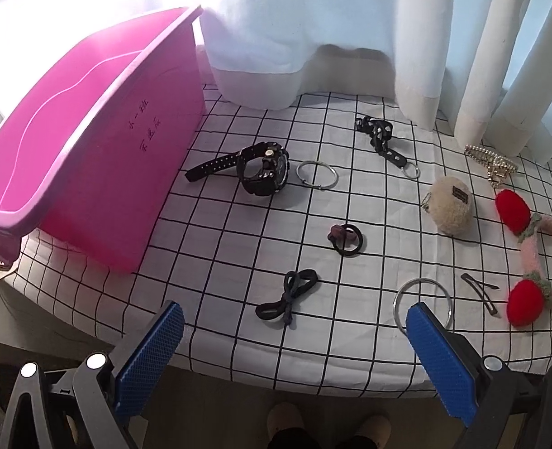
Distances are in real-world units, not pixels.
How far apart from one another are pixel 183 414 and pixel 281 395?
1.304 ft

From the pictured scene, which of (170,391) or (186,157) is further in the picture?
(170,391)

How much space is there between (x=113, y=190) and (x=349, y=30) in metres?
0.39

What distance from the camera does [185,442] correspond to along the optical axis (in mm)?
787

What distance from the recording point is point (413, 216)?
12.46 inches

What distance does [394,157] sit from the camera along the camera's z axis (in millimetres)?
353

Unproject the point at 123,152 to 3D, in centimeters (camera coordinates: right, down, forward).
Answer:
(-14.9, -6.8, 23.3)

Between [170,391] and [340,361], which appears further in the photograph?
[170,391]

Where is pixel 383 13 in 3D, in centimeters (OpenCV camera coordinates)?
(15.0, -31.1, 29.7)

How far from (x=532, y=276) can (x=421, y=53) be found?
12.86 inches

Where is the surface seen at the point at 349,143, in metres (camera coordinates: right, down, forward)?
(0.104, -0.117, 0.377)

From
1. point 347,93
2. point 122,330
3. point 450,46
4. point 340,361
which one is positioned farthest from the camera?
point 347,93

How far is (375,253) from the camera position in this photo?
29.9cm

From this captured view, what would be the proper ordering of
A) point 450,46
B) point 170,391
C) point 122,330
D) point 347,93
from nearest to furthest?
point 122,330 < point 450,46 < point 347,93 < point 170,391

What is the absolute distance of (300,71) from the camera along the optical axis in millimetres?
378

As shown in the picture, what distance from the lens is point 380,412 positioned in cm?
80.1

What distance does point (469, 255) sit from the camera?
0.29 m

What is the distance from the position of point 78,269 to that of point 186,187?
200 mm

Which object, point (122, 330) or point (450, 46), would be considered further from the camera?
point (450, 46)

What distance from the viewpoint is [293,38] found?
1.056 feet

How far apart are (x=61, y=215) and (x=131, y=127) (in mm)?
113

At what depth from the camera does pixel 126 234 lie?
0.27m

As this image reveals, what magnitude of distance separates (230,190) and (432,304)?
0.28m
